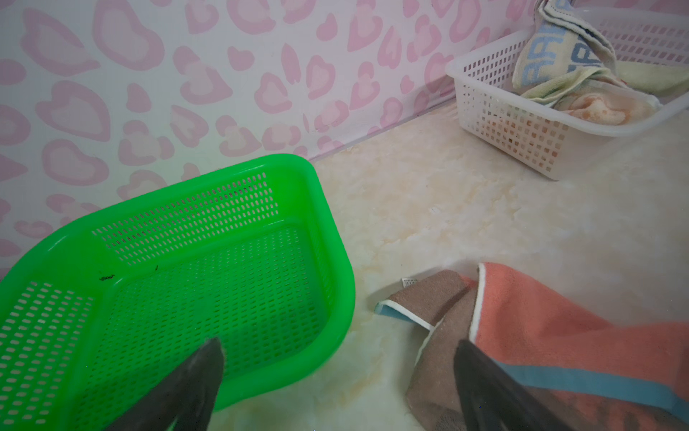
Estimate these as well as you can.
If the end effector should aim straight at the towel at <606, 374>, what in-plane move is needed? Right by 21.1 centimeters, down by 9.8 centimeters.
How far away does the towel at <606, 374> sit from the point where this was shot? Approximately 18.6 centimeters.
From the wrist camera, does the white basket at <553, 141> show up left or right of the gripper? Right.
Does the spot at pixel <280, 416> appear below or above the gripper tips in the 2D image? Below.
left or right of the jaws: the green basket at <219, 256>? Left.
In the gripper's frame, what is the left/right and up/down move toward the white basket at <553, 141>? Right by 28.3 centimeters, up by 2.9 centimeters.
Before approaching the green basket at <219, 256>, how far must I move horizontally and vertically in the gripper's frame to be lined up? Left by 17.1 centimeters, down by 12.5 centimeters.
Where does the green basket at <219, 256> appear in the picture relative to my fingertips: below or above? Above.
